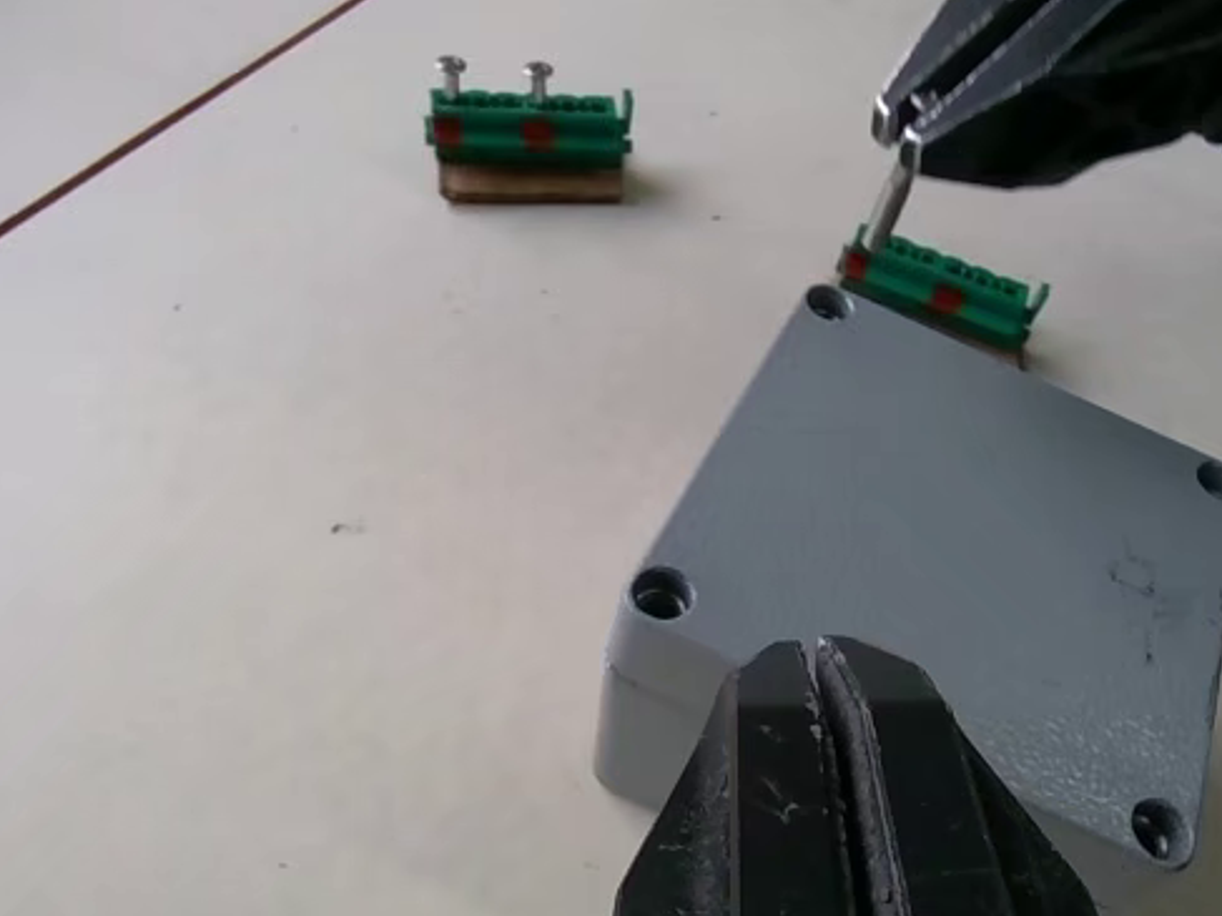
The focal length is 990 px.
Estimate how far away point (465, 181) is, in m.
0.235
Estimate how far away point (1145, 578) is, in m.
0.142
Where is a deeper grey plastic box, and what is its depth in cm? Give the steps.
Pixel: (907, 495)
Edges: (665, 529), (1221, 653)
Span in pixels = √((1221 - 665)² + (653 - 529)²) = 570 px
Physical span ≈ 7.9 cm
Distance from the camera = focal length × physical span / span in pixels = 990 × 7.9 / 570 = 13.7 cm
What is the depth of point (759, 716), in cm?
7.6
